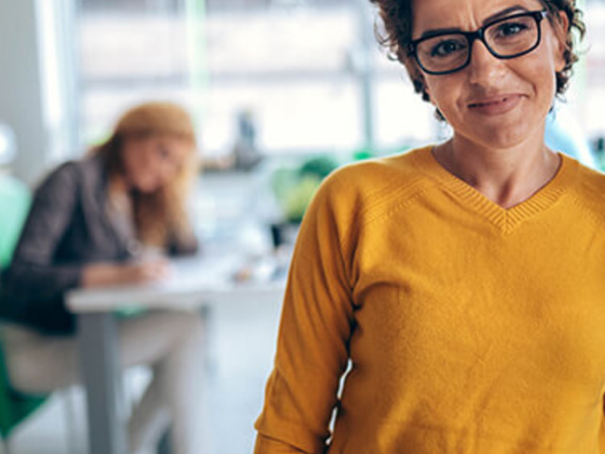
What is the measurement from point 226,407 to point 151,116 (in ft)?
4.54

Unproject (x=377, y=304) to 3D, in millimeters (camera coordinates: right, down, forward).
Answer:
(79, 81, 995)

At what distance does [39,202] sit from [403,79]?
5.76 ft

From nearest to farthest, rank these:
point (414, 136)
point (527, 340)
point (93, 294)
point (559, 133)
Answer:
point (527, 340) < point (559, 133) < point (93, 294) < point (414, 136)

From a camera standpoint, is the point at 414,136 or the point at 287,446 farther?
the point at 414,136

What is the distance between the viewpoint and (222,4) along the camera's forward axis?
5537mm

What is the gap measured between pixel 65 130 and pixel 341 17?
1715 mm

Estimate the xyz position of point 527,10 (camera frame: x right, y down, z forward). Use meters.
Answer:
(0.23, -0.22, 0.95)

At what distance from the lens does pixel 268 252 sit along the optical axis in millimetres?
2894

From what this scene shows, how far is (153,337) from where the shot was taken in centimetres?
282

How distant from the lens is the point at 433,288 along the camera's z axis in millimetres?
972

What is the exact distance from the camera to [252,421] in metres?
3.53

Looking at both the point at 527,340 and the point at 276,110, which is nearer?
the point at 527,340

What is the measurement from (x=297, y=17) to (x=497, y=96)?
4.74 m

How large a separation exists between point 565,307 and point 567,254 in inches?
2.2

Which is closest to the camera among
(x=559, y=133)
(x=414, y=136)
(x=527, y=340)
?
(x=527, y=340)

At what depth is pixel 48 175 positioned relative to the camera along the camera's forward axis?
2796 mm

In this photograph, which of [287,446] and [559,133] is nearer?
[287,446]

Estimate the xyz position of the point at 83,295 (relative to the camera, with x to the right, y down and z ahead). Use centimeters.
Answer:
(-57, 18, 249)

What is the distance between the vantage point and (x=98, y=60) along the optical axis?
556 cm

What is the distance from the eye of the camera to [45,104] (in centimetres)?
510

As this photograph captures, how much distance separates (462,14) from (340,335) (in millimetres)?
369

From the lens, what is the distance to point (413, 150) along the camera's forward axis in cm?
107
